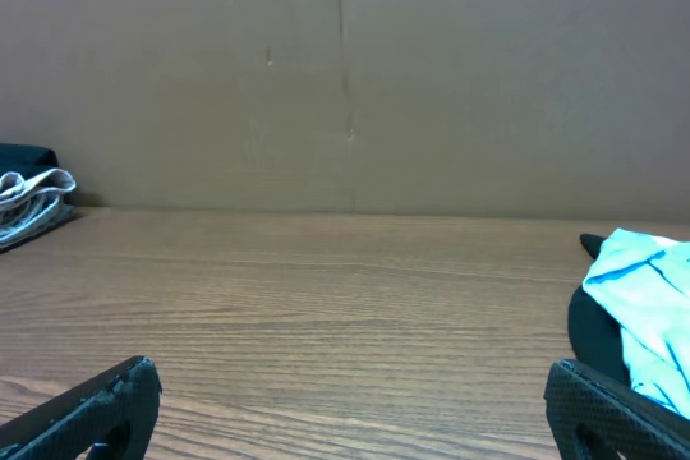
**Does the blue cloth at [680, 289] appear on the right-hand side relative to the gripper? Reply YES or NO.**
YES

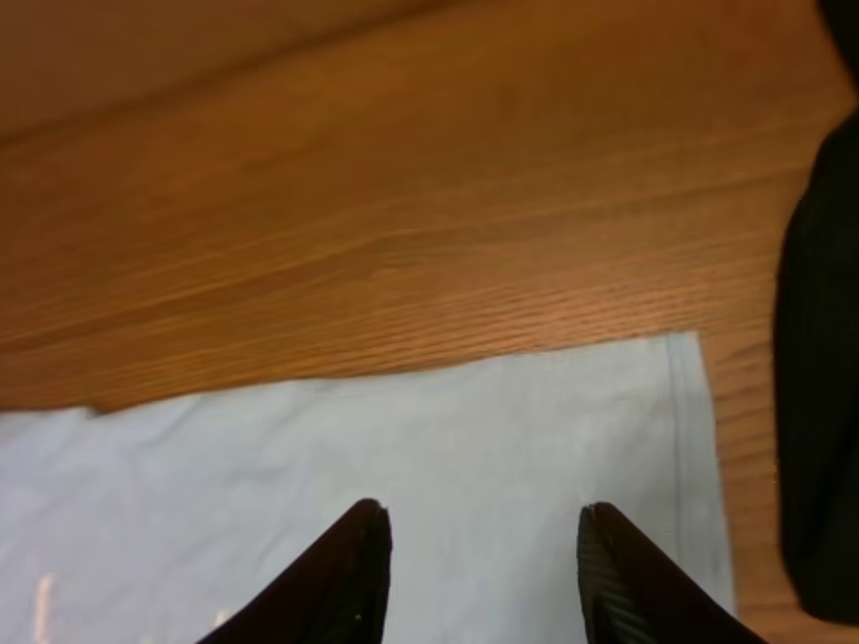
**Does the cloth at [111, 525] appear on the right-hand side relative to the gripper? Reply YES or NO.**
NO

